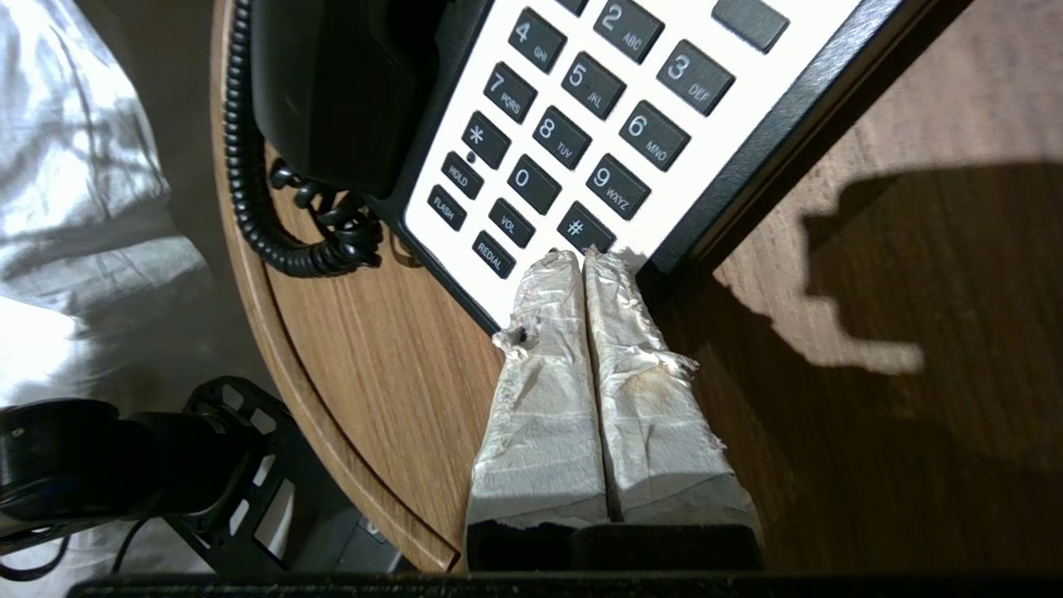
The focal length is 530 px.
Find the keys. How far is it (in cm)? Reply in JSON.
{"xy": [574, 137], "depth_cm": 13.1}
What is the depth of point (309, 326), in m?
0.260
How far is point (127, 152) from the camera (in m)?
0.385
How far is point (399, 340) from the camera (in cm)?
23.1
